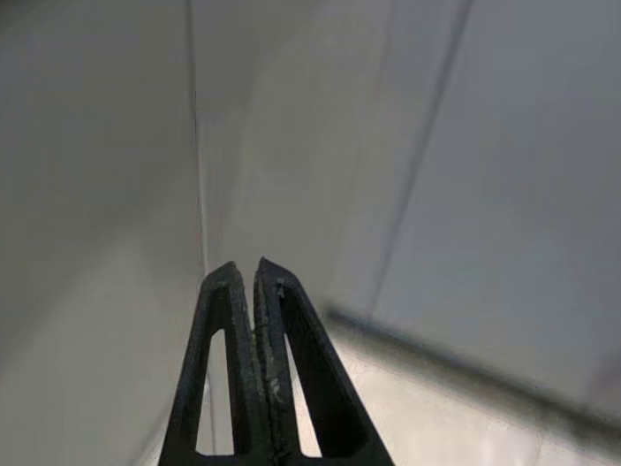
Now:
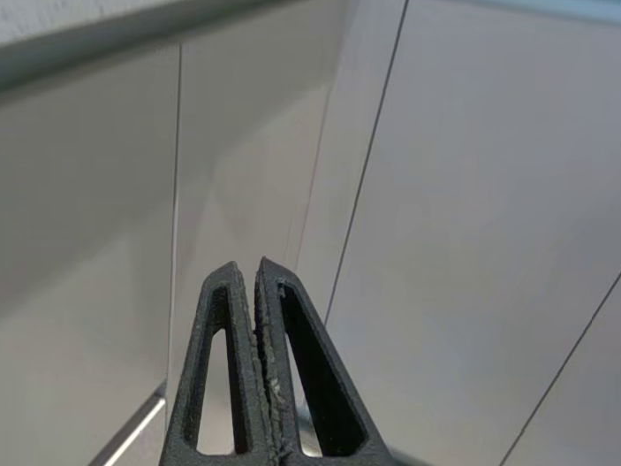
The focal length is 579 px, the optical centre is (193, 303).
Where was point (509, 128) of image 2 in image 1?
out of view
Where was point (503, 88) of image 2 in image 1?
out of view
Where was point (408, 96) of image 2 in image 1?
out of view
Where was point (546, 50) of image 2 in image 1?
out of view
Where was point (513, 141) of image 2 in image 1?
out of view
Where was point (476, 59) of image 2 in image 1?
out of view
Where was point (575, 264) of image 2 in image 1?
out of view
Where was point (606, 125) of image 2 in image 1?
out of view
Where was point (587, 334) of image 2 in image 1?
out of view
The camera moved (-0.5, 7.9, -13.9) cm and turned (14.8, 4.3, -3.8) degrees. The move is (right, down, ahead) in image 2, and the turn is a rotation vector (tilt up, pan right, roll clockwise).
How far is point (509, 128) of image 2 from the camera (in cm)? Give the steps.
In image 1: out of view, so can't triangulate
Depth ≈ 63.6 cm
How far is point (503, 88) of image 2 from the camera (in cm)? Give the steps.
In image 1: out of view, so can't triangulate
Depth ≈ 61.7 cm
